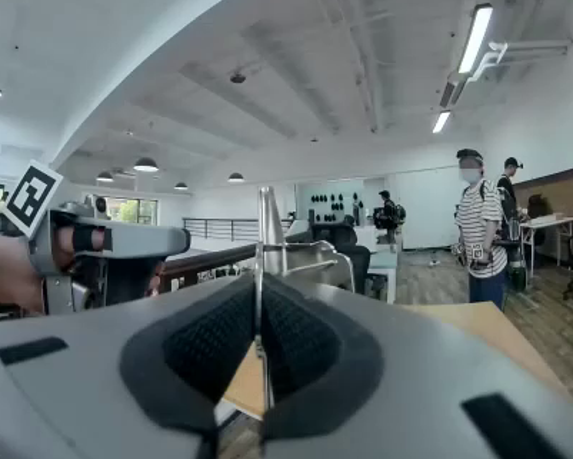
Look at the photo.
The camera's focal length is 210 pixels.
which farther point (182,263) vs point (360,139):
point (360,139)
distance from camera to point (332,55):
2.57 metres
farthest of point (350,15) and point (166,25):
point (350,15)
point (262,35) distance from lens:
2.14 metres
point (429,283) z distance from camera:
3.16 metres
point (332,55) / point (360,139) distance:
3.55 metres
